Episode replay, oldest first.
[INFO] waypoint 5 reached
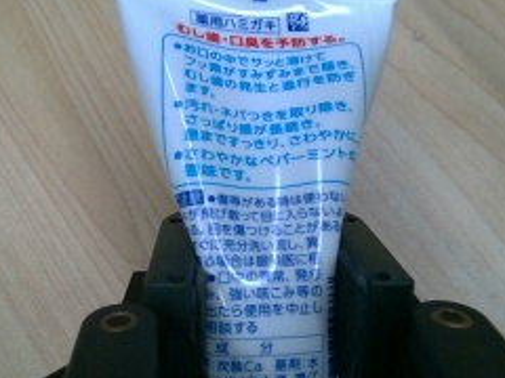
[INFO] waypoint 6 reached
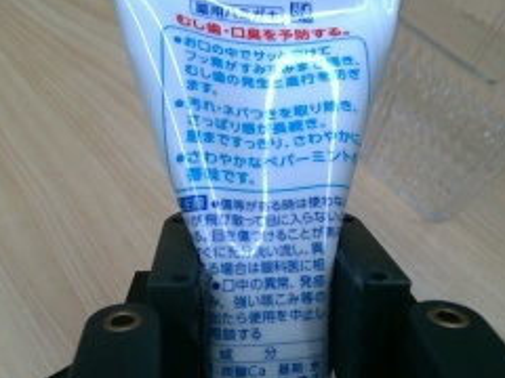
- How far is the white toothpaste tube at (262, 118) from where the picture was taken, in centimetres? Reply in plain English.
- About 8.4cm.
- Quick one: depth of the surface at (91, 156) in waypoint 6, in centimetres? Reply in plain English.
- Maybe 23.6cm.
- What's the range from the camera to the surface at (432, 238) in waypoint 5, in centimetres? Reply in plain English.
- The camera is 14.0cm from the surface at (432, 238) in waypoint 5.
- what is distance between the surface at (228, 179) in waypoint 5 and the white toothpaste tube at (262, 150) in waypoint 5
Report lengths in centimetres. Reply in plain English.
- Roughly 0.8cm in a straight line.
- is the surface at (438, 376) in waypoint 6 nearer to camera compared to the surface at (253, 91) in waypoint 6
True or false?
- true
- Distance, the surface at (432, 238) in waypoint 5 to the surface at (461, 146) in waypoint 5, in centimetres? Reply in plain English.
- Just about 3.1cm.
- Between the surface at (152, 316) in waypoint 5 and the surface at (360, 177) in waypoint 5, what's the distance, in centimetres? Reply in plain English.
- I get 9.1cm.
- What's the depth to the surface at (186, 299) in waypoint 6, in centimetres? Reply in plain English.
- The camera is 7.4cm from the surface at (186, 299) in waypoint 6.
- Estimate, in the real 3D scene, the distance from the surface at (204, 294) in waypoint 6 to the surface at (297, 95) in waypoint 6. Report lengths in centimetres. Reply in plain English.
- It comes to 4.0cm.
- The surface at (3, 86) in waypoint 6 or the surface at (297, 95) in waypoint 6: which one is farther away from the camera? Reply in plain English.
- The surface at (3, 86) in waypoint 6 sits farther back.
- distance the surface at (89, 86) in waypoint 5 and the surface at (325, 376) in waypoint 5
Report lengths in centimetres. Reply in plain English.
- Estimated: 11.2cm.
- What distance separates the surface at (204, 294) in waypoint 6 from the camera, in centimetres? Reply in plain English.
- 8.2cm.
